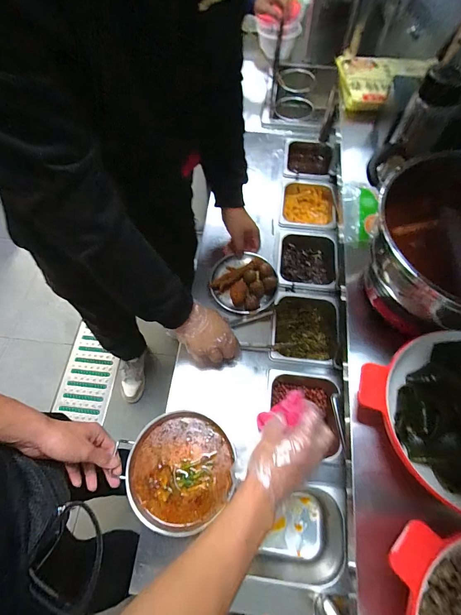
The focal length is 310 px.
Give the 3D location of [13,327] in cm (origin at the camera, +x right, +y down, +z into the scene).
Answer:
(-105.3, 9.9, 150.4)

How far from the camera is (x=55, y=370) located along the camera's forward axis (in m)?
1.41

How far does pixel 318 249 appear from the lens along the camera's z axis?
83.8 centimetres

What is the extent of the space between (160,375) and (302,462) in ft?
3.37

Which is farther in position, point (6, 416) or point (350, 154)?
point (350, 154)

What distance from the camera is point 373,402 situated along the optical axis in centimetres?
37.2

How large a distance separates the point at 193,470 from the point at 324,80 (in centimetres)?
134.5

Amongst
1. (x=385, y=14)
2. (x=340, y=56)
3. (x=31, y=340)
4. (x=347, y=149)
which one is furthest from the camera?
(x=31, y=340)

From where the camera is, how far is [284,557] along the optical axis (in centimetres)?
58.3

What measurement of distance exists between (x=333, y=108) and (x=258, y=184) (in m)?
0.32

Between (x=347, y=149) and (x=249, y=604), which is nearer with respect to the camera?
(x=249, y=604)

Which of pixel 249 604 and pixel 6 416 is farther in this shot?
pixel 249 604

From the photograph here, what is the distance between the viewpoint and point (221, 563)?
12.26 inches

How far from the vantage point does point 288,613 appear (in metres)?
0.49

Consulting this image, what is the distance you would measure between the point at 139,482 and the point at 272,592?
283mm

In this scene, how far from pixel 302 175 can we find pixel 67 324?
1267mm

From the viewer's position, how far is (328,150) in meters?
0.99

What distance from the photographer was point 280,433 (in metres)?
0.44

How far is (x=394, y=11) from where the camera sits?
1.08 meters

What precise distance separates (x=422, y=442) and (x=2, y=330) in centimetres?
174.3

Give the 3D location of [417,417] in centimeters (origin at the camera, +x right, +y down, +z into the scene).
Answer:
(23.7, 14.0, 39.5)

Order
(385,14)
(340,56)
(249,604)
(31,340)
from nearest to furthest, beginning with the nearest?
(249,604) < (340,56) < (385,14) < (31,340)

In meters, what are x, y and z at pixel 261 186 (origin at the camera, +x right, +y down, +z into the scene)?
(0.091, -0.358, 0.916)
